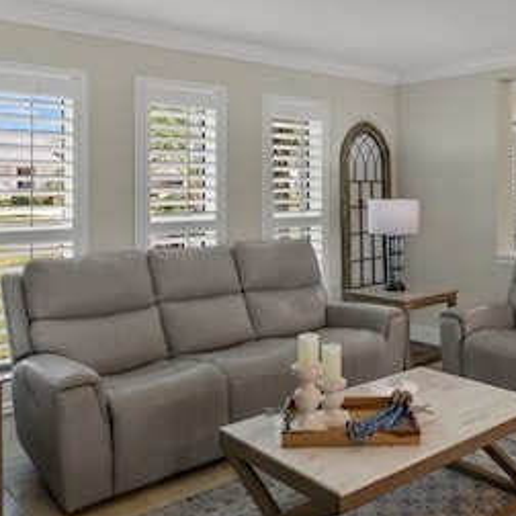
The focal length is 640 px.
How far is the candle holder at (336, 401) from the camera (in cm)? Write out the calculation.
Opposite edges: (333, 378), (339, 427)
Actual span ≈ 18.6 cm
Span in pixels = √((339 - 333)² + (427 - 378)²) = 49 px
Depth = focal length · actual span / span in pixels = 640 · 18.6 / 49 = 242.9 cm
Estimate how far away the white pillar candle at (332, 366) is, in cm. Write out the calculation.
Opposite edges: (329, 342), (333, 383)
Actual span ≈ 15.4 cm
Span in pixels = √((333 - 329)² + (383 - 342)²) = 41 px
Depth = focal length · actual span / span in pixels = 640 · 15.4 / 41 = 240.4 cm
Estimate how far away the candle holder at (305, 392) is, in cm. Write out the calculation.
Opposite edges: (300, 362), (300, 431)
Actual span ≈ 25.9 cm
Span in pixels = 431 - 362 = 69 px
Depth = focal length · actual span / span in pixels = 640 · 25.9 / 69 = 240.2 cm
